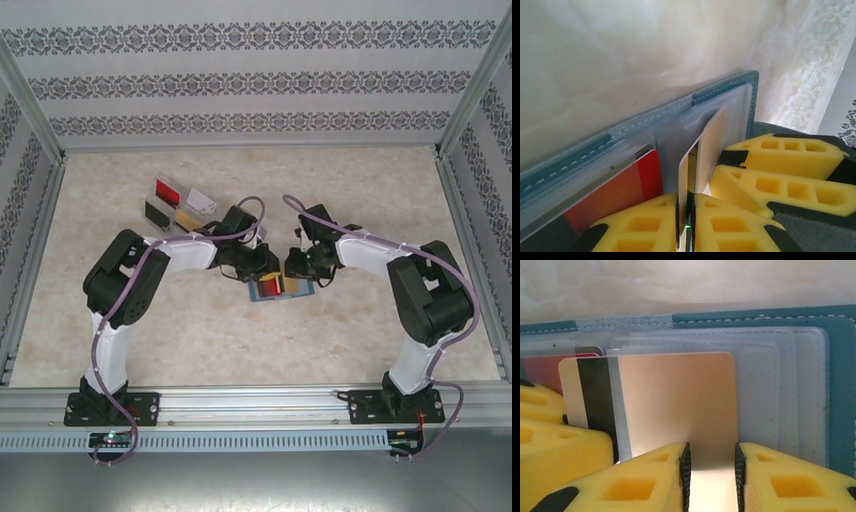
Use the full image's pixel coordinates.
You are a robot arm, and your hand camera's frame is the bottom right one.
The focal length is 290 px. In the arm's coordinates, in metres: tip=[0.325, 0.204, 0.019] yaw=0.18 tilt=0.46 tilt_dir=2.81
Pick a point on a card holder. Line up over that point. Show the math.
Card holder: at (844, 359)
Going straight down, the gripper lands at: (714, 456)
Gap right in the picture: about 0.035 m
Gap up in the picture: about 0.035 m
Picture right, in the arm's axes = (cos(yaw), sin(yaw)) = (cos(0.18), sin(0.18)) = (0.984, 0.179)
Picture up, in the arm's axes = (-sin(yaw), cos(yaw)) = (-0.179, 0.984)
Move = gap right * picture right + gap up * picture up = 0.035 * (0.984, 0.179) + 0.035 * (-0.179, 0.984) = (0.028, 0.041) m
Goal = tip + move = (0.325, 0.204) + (0.028, 0.041) = (0.353, 0.245) m
Length of the move = sqrt(0.028^2 + 0.041^2) = 0.050 m
Lined up before moving (within 0.02 m)? 0.050 >= 0.02, so no
